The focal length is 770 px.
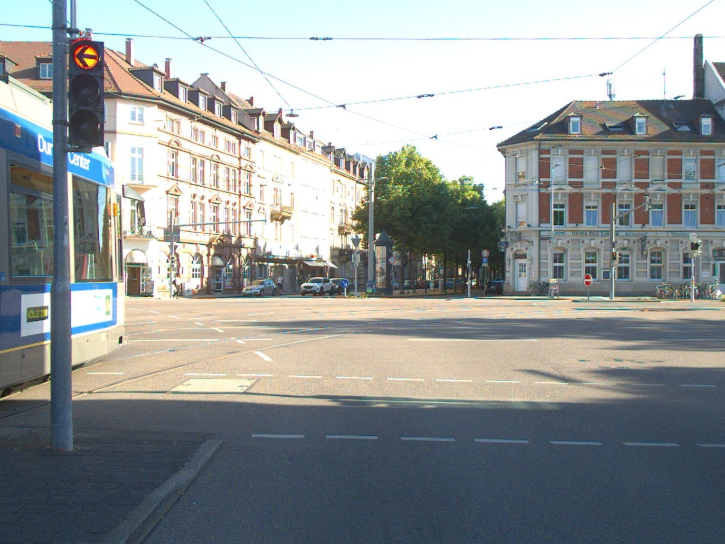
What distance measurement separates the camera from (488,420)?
7928mm

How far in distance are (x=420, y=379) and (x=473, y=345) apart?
5.08 metres

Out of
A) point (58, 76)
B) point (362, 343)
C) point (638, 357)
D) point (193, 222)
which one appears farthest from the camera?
point (193, 222)

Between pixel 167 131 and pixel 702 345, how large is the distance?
5121cm

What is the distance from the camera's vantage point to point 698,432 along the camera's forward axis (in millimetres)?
7448

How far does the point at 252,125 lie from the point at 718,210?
143 ft

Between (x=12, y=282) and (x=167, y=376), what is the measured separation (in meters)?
3.37

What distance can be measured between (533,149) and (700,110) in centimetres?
1491

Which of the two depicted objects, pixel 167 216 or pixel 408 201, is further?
pixel 408 201

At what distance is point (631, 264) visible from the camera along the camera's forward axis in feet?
190

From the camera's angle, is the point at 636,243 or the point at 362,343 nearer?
the point at 362,343

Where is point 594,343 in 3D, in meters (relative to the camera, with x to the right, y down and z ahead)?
(4.96, 1.45, 16.31)

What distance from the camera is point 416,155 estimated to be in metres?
70.1

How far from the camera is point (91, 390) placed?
9359mm

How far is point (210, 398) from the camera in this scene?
8739 millimetres

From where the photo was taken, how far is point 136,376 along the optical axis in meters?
10.4

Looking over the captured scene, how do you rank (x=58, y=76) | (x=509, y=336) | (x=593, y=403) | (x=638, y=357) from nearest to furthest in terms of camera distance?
(x=58, y=76), (x=593, y=403), (x=638, y=357), (x=509, y=336)

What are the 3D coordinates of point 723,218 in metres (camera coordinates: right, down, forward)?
(27.71, -3.91, 58.26)

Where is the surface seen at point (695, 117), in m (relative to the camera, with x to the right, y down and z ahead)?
(26.06, -11.52, 59.38)

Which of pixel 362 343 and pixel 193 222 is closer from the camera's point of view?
pixel 362 343

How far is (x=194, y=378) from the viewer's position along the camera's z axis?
34.2ft

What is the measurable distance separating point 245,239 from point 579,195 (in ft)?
107

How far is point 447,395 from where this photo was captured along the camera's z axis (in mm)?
9422
